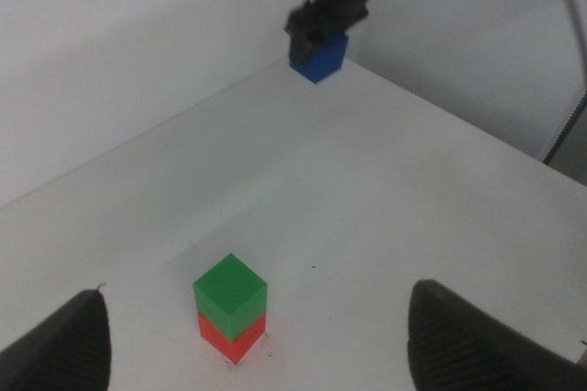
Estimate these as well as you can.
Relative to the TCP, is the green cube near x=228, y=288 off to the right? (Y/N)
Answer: N
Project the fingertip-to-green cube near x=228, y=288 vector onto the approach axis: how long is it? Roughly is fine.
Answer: approx. 30 centimeters
